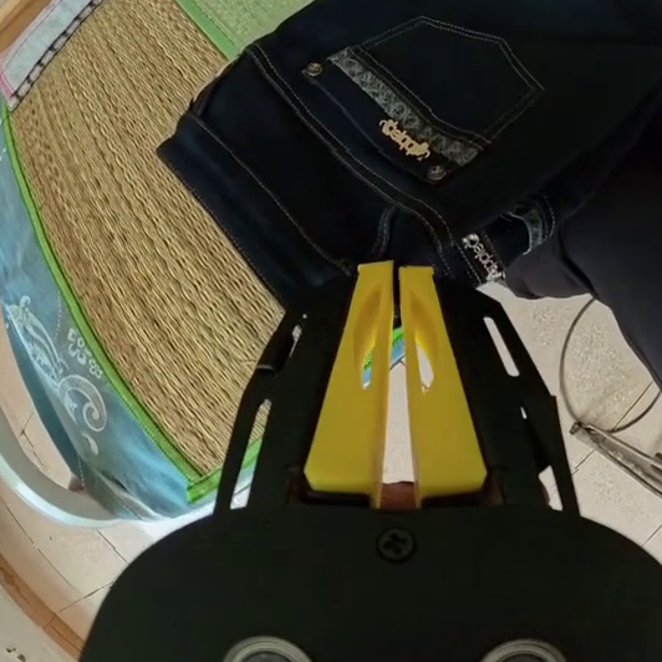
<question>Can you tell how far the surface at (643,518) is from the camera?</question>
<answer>101.8 centimeters</answer>
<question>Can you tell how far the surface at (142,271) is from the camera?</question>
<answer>35.3 centimeters</answer>
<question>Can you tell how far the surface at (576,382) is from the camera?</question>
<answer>98.4 centimeters</answer>
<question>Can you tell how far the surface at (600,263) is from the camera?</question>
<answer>32.1 centimeters</answer>
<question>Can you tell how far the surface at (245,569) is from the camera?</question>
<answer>5.2 centimeters</answer>
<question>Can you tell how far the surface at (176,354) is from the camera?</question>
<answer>35.7 centimeters</answer>
